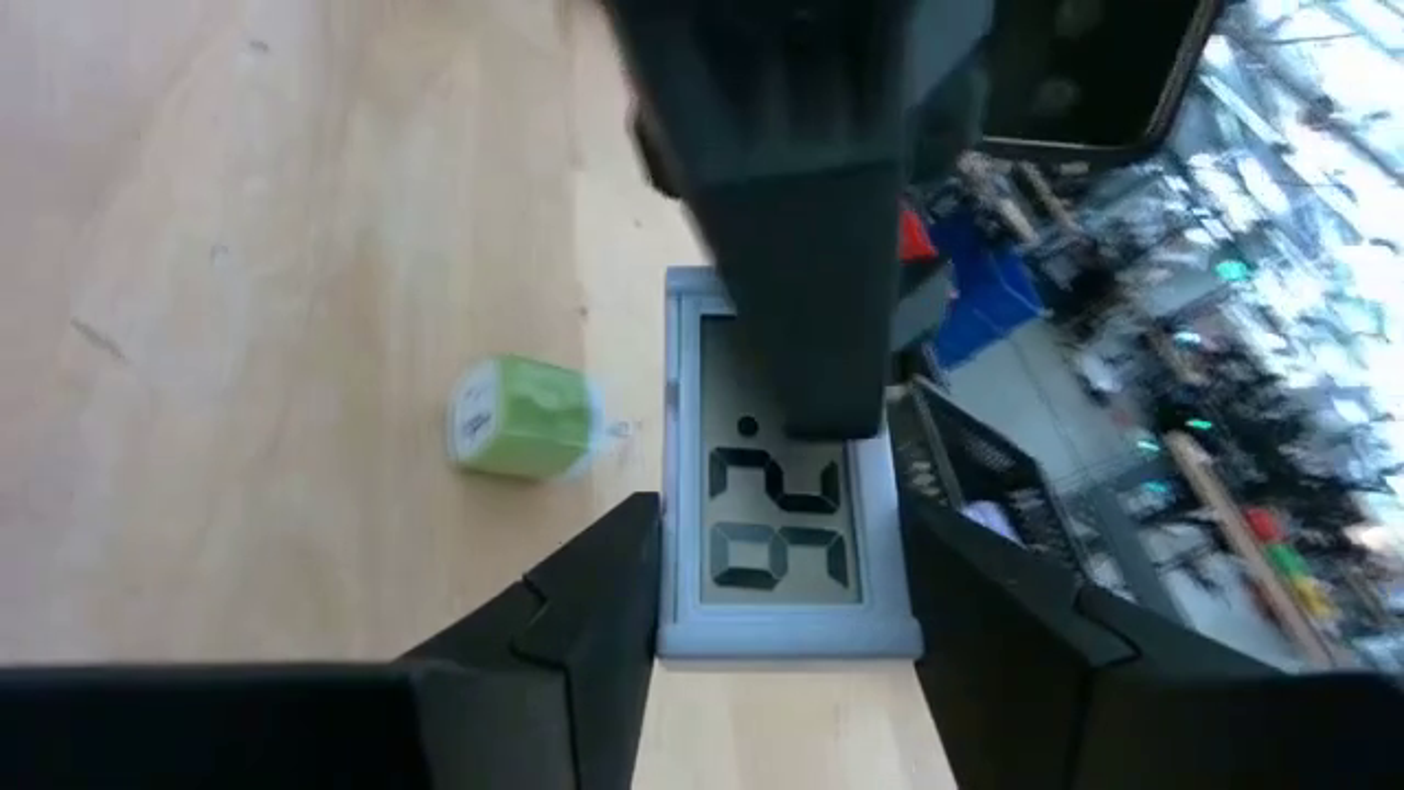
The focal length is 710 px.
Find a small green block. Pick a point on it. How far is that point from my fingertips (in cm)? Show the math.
Where the fingertips would meet: pixel (775, 518), depth ≈ 10.9 cm
Small green block: pixel (523, 418), depth ≈ 18.7 cm
Forward = object depth − fingertip depth = 18.7 − 10.9 = 7.8 cm
Right of the fingertips ≈ -5.9 cm
Down from the fingertips ≈ -1.3 cm
Straight-line distance = √(forward² + right² + down²) = √(7.8² + (-5.9)² + (-1.3)²) = 9.9 cm
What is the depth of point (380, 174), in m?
0.234
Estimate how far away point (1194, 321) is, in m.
4.326
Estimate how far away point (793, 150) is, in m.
0.088
